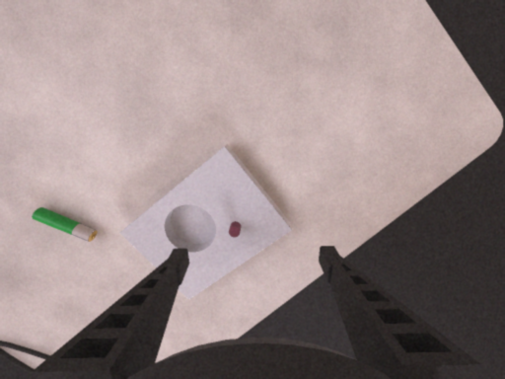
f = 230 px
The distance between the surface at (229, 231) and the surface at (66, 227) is 127 millimetres.
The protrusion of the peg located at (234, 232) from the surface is 9 millimetres.
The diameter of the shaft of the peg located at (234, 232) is 8 millimetres.
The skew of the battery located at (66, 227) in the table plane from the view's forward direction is 69 deg.
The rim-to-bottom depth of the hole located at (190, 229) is 12 millimetres.
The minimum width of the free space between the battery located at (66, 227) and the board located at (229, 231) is 25 millimetres.
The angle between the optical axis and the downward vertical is 16 deg.
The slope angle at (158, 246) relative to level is 0 deg.
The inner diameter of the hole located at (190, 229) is 38 millimetres.
